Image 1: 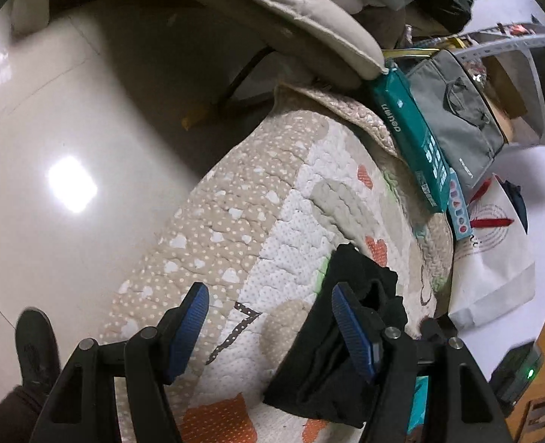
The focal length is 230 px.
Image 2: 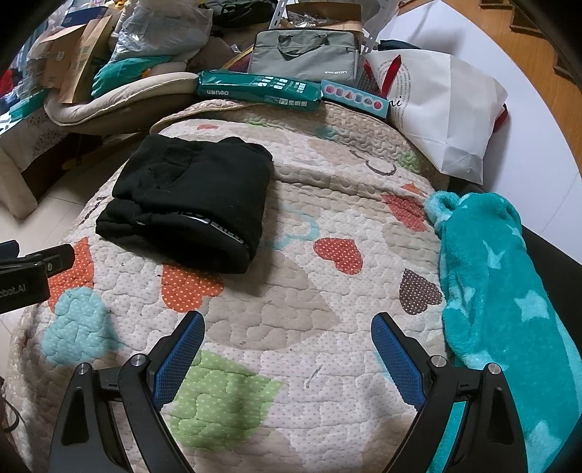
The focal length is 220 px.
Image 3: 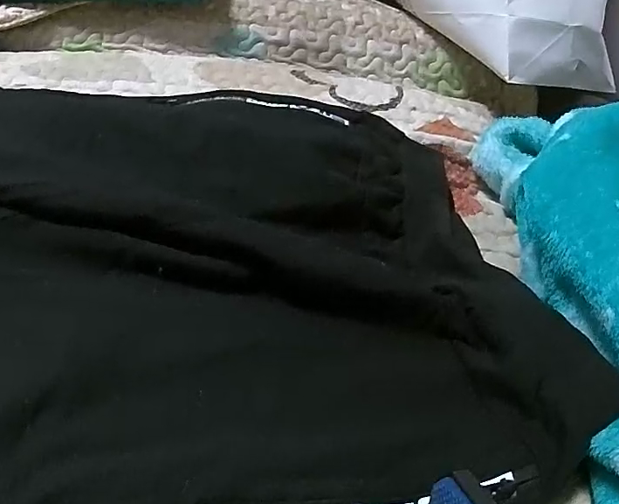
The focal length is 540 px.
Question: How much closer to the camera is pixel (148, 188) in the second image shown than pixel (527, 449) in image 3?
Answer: 1.8 inches

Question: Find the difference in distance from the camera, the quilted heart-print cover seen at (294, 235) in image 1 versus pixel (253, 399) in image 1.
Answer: Roughly 2.7 inches

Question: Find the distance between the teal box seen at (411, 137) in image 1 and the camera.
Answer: Roughly 14.3 inches

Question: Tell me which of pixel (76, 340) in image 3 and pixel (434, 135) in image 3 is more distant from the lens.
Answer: Pixel (434, 135) in image 3

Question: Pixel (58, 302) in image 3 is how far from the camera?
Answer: Roughly 9.2 inches

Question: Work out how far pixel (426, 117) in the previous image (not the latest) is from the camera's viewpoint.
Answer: Roughly 16.0 inches

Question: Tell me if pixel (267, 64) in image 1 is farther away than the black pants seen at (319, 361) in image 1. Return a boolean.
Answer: True

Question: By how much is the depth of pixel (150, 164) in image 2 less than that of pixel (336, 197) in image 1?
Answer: 3.2 inches

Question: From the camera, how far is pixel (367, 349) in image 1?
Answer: Roughly 2.6 inches

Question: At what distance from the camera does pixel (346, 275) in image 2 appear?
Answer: Roughly 9.8 inches

